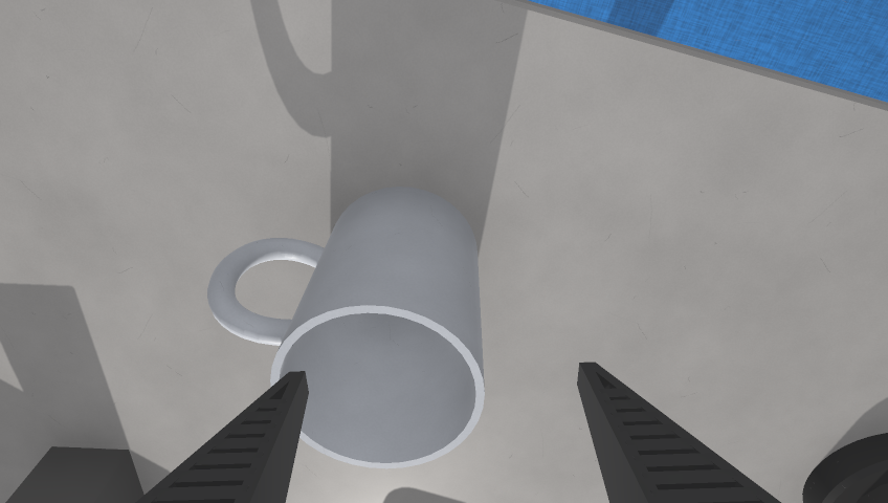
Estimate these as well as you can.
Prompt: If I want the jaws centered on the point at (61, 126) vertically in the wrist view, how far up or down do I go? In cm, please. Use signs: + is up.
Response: 4.3

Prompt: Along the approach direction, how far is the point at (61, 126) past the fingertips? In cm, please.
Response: 12.8

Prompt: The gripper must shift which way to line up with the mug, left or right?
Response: left

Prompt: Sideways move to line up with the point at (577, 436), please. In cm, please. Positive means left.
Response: -8.4

